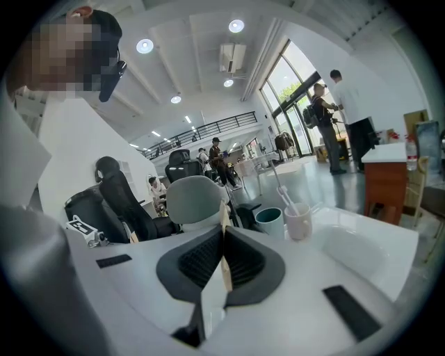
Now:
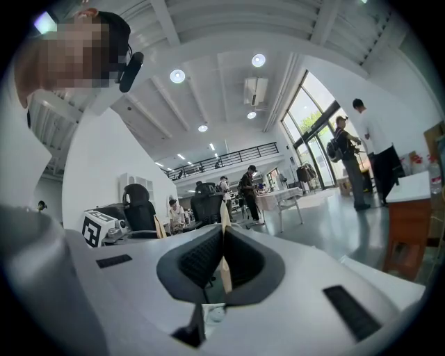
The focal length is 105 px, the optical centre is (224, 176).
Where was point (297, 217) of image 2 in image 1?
[275, 182]
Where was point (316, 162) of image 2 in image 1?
[294, 131]
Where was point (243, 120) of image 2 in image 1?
[219, 89]
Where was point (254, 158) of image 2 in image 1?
[232, 128]
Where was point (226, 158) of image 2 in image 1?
[203, 130]
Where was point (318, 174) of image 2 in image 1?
[295, 143]
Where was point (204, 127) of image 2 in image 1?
[177, 98]
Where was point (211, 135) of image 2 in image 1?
[186, 107]
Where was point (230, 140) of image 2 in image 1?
[207, 111]
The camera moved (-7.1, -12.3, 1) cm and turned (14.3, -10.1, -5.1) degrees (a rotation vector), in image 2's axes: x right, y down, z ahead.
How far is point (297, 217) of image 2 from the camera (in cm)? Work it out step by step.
Same point in image 1: (275, 182)
Lens distortion: too large to triangulate
Depth by eye ~ 214.0 cm
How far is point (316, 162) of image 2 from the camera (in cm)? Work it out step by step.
Same point in image 1: (294, 131)
Lens distortion: too large to triangulate
Depth by eye ~ 374.3 cm
